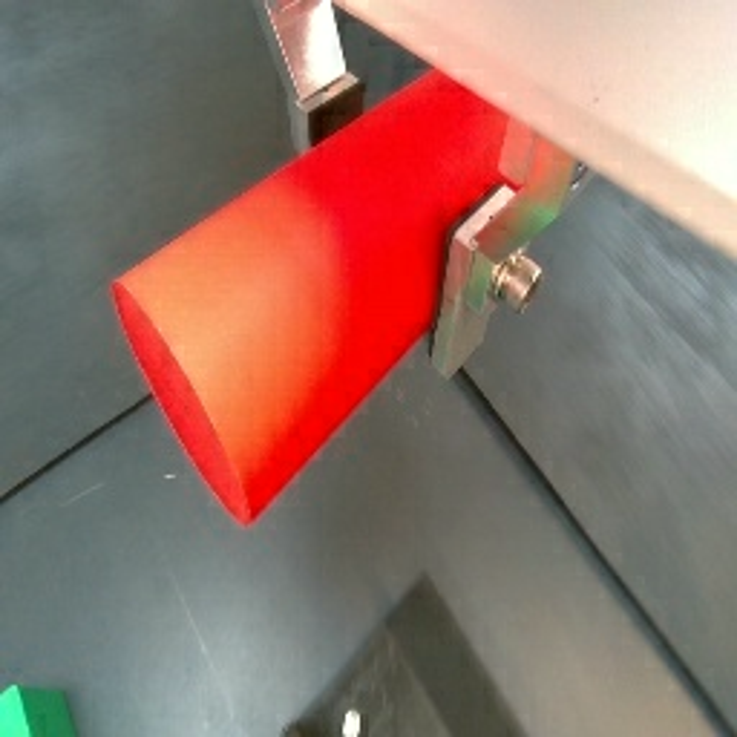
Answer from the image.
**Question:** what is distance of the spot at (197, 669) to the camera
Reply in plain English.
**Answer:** Depth: 0.285 m.

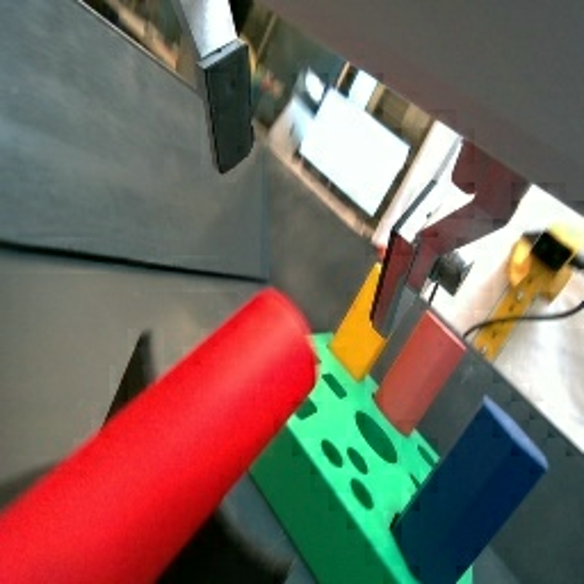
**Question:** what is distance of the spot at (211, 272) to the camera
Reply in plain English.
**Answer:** Depth: 0.518 m.

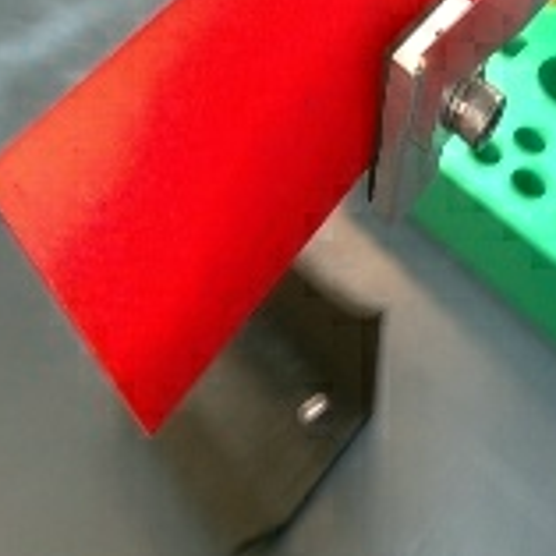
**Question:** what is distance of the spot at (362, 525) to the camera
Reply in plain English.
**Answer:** Depth: 0.298 m.

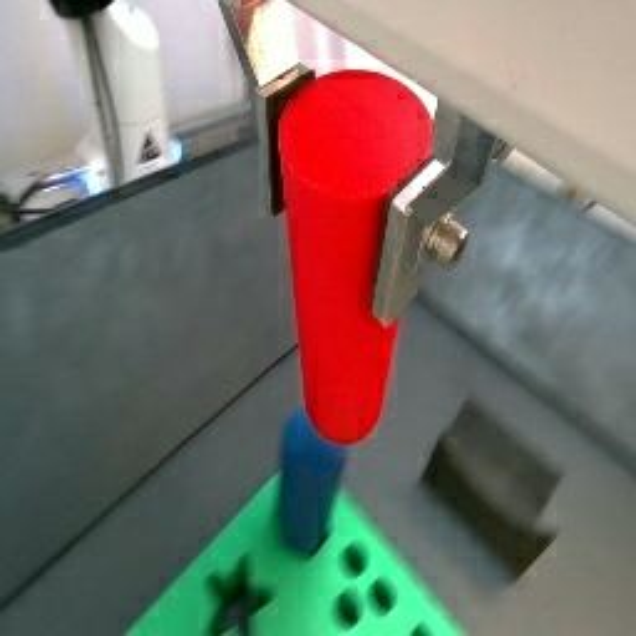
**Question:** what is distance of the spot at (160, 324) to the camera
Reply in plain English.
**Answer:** Depth: 0.428 m.

